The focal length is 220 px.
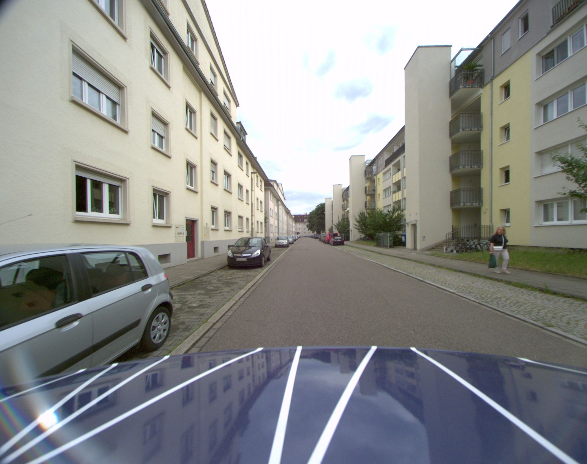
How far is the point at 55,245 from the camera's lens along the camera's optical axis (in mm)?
5453

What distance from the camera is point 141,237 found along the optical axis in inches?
325

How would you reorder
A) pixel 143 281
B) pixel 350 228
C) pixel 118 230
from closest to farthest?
1. pixel 143 281
2. pixel 118 230
3. pixel 350 228

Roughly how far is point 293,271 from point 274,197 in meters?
40.2

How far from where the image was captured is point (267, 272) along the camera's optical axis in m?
9.85

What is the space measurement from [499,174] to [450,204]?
3429mm

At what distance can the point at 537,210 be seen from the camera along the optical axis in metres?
12.2

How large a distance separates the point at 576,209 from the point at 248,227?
2402cm

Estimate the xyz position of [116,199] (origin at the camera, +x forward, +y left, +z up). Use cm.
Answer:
(745, 579, 106)

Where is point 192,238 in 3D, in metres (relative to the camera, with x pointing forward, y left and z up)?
(12.62, 5.63, -0.41)

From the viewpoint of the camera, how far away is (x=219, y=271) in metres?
10.1

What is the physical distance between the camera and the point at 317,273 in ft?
30.1

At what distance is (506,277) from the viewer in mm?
7481

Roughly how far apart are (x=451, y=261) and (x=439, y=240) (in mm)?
6122

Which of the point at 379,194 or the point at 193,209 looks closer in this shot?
the point at 193,209

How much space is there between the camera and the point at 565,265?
812cm

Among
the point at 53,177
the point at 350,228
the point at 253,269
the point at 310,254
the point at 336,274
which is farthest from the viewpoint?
the point at 350,228

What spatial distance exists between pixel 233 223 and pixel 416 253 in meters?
14.6

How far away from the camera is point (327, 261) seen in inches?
521

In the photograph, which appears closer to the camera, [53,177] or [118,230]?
[53,177]

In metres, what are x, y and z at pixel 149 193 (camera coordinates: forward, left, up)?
(8.67, 5.50, 1.47)

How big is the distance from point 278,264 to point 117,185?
773 cm
